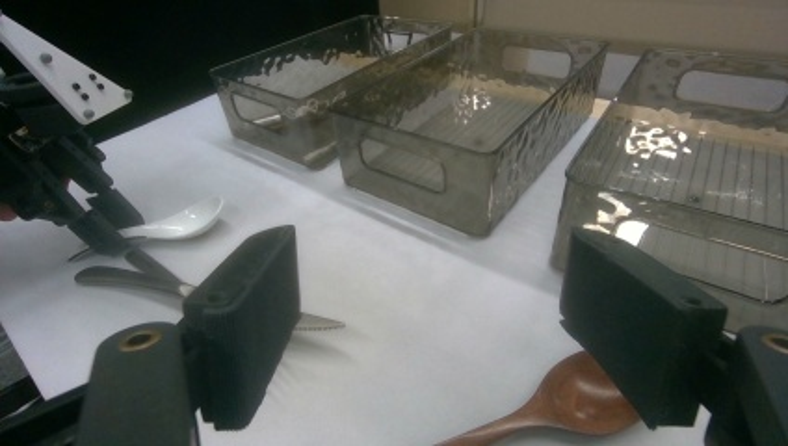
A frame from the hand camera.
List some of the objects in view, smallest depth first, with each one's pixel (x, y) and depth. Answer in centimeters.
- brown wooden spoon: [577, 394], 20.4 cm
- silver knife: [106, 275], 30.8 cm
- white spoon: [196, 220], 34.8 cm
- clear gray plastic bin: [688, 164], 36.7 cm
- clear gray plastic bin: [277, 99], 37.3 cm
- clear gray plastic bin: [456, 136], 43.1 cm

